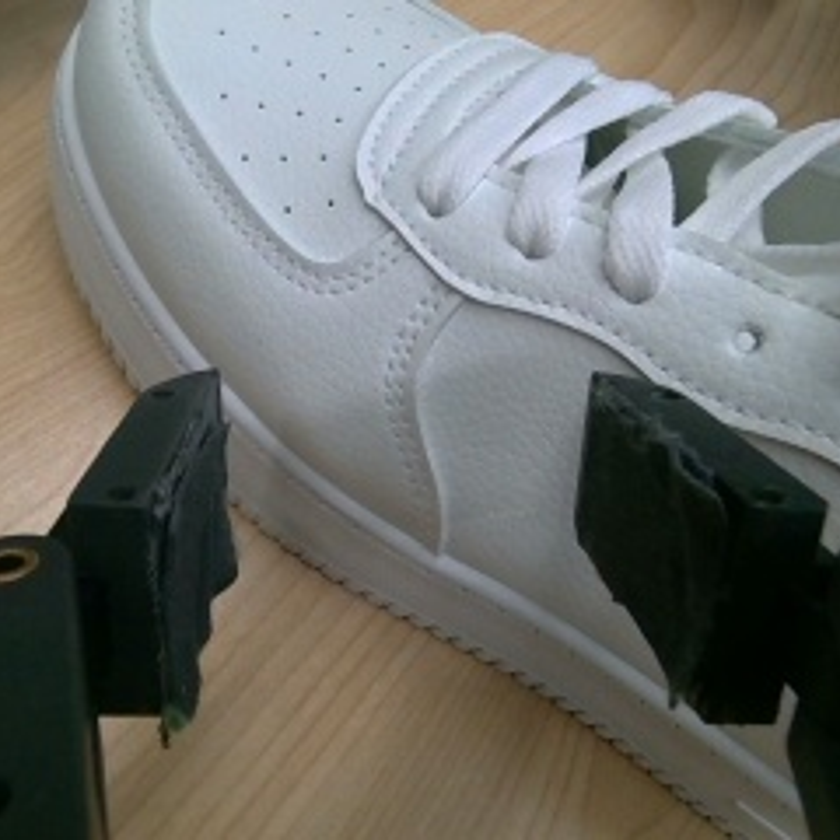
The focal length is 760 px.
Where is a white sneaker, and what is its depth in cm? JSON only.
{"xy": [351, 232], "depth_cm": 12.5}
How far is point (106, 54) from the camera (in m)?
0.140
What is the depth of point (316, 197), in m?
0.127
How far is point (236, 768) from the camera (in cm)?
14.0
